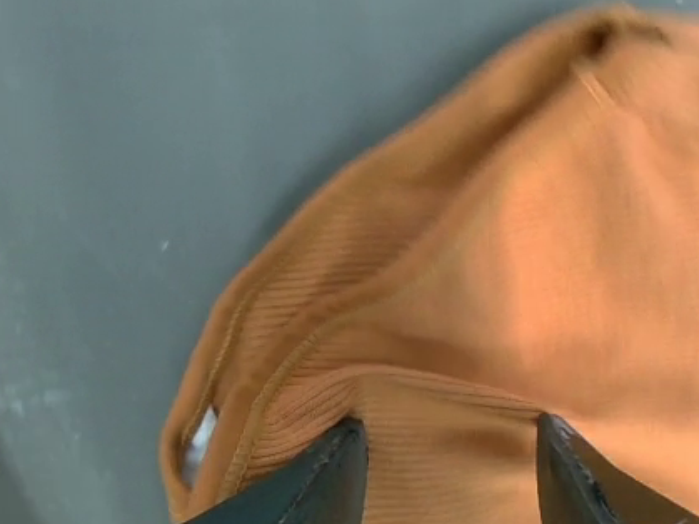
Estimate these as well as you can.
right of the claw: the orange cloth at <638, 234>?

yep

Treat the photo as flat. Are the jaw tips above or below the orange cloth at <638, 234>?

below

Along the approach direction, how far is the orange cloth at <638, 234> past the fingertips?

0.037 m

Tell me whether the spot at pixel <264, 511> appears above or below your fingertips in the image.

below

